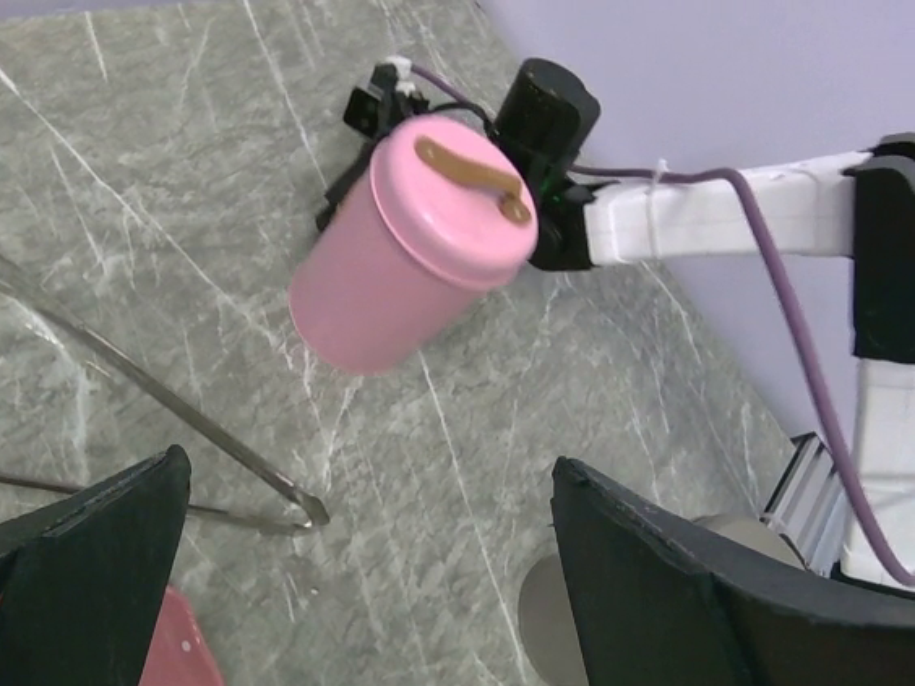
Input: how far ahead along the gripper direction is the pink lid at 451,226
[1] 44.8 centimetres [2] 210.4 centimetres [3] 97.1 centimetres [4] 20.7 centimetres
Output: [4]
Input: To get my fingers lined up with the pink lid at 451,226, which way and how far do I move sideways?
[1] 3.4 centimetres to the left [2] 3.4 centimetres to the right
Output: [2]
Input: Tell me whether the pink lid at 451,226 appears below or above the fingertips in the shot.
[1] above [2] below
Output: [1]
